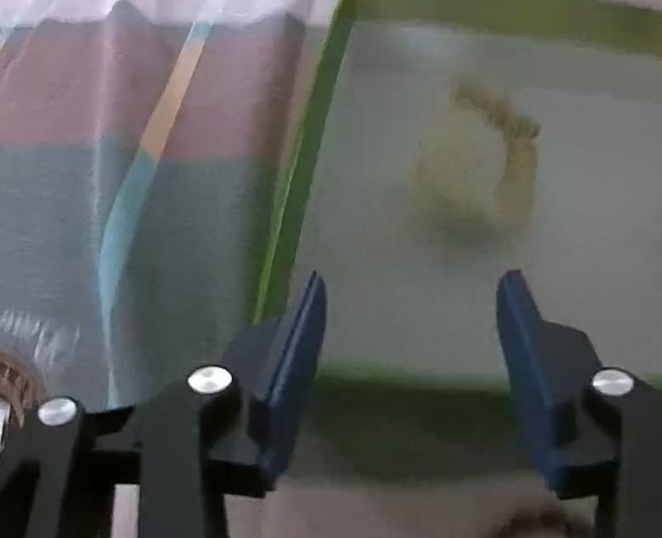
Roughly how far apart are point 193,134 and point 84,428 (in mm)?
234

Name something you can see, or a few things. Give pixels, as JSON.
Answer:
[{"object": "green-rimmed tray", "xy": [298, 155]}]

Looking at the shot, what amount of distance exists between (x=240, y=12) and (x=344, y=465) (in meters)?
0.299

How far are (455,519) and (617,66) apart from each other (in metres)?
0.257

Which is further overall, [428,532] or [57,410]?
[428,532]

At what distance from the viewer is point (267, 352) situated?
96 mm

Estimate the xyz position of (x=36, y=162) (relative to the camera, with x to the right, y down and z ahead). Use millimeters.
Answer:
(-183, -54, 281)

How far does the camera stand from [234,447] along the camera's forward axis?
0.076 metres

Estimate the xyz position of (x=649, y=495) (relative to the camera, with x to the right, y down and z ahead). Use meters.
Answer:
(0.038, 0.032, 0.054)

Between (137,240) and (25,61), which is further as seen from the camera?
(25,61)

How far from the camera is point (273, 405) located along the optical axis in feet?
0.271

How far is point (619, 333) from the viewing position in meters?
0.214

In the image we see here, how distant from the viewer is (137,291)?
0.224m

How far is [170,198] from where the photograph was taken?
26.4cm

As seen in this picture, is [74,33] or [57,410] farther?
[74,33]

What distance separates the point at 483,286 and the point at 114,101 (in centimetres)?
23.0

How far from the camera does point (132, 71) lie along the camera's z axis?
11.78 inches

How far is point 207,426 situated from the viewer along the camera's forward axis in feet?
0.257
